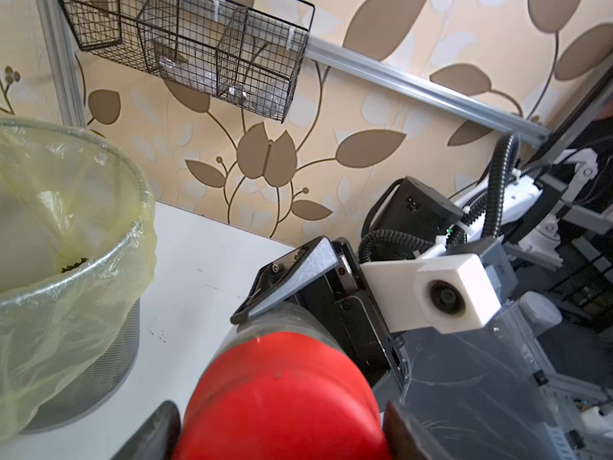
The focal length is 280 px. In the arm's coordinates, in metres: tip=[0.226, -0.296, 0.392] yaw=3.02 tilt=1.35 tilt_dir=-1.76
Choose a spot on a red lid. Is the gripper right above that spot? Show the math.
Red lid: pixel (283, 443)
Where the gripper would land: (282, 416)
Gap right in the image ≈ -0.005 m
Gap up in the image ≈ -0.015 m
Image right, in the arm's axes = (cos(yaw), sin(yaw)) = (cos(3.02), sin(3.02)) = (-0.993, 0.121)
Image up, in the arm's axes = (-sin(yaw), cos(yaw)) = (-0.121, -0.993)
Move = gap right × image right + gap up × image up = -0.005 × (-0.993, 0.121) + (-0.015) × (-0.121, -0.993) = (0.007, 0.014) m
New position = tip + move = (0.226, -0.296) + (0.007, 0.014) = (0.233, -0.282) m
Distance to move = √(0.007² + 0.014²) = 0.016 m
Lined up (within 0.02 m)? 0.016 < 0.02, so yes
